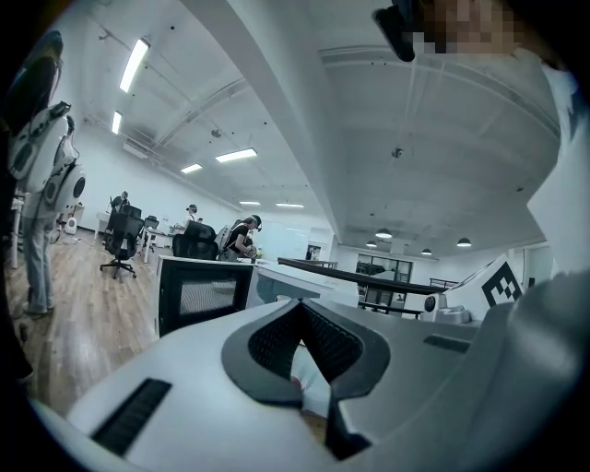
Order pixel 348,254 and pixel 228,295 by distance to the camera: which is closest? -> Pixel 228,295, I think.
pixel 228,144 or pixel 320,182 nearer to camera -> Pixel 320,182 sits closer.
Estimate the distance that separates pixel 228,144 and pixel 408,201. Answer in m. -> 5.79 m
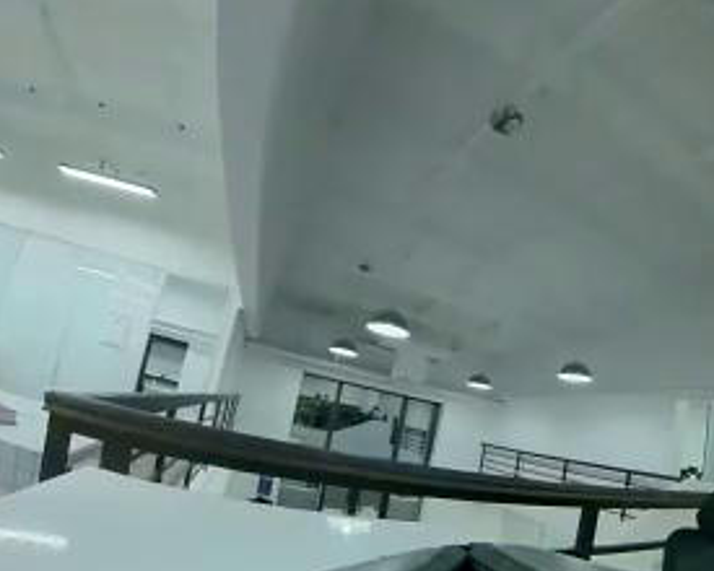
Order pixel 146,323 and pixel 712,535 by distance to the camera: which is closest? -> Pixel 712,535, I think.
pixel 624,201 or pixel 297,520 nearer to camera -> Pixel 297,520 sits closer.
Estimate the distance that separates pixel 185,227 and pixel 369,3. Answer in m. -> 3.85 m
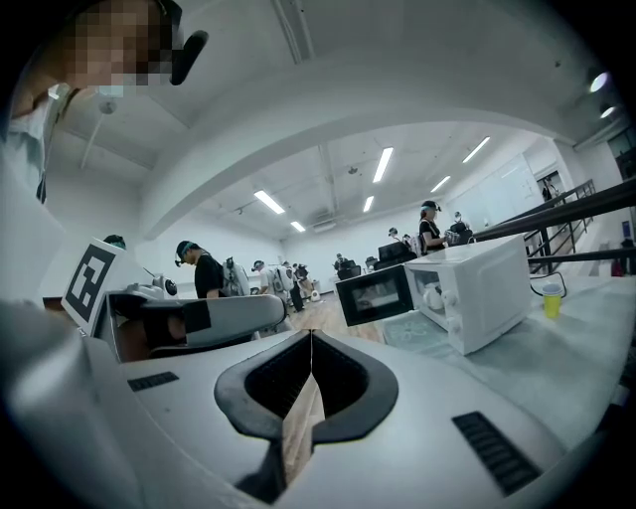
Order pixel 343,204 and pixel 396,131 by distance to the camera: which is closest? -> Pixel 396,131, I think.
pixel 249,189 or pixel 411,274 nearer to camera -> Pixel 411,274 sits closer.
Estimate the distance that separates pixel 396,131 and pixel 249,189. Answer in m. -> 3.67 m
